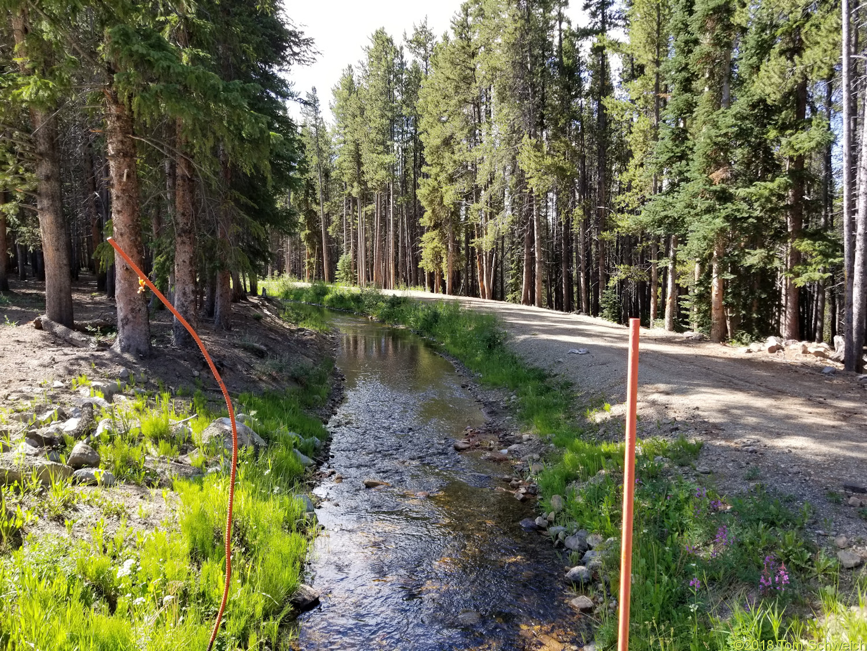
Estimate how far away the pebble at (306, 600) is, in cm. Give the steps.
Opposite edges: (294, 607), (314, 589)
Physical span ~ 27.4 cm
Apparent span = sqrt((314 - 294)**2 + (607 - 589)**2) = 27 px
Focal length ~ 500 px
Depth = focal length * physical span / apparent span = 500 * 27.4 / 27 = 507.4 cm
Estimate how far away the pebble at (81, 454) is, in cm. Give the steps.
Opposite edges: (67, 460), (100, 460)
Physical span ~ 35.7 cm
Apparent span = 100 - 67 = 33 px
Depth = focal length * physical span / apparent span = 500 * 35.7 / 33 = 540.9 cm
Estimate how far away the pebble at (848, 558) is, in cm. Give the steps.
Opposite edges: (838, 559), (862, 559)
Physical span ~ 21.0 cm
Apparent span = 862 - 838 = 24 px
Depth = focal length * physical span / apparent span = 500 * 21.0 / 24 = 437.5 cm
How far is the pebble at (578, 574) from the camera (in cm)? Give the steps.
Opposite edges: (565, 574), (591, 578)
Physical span ~ 28.6 cm
Apparent span = sqrt((591 - 565)**2 + (578 - 574)**2) = 26 px
Depth = focal length * physical span / apparent span = 500 * 28.6 / 26 = 550.0 cm
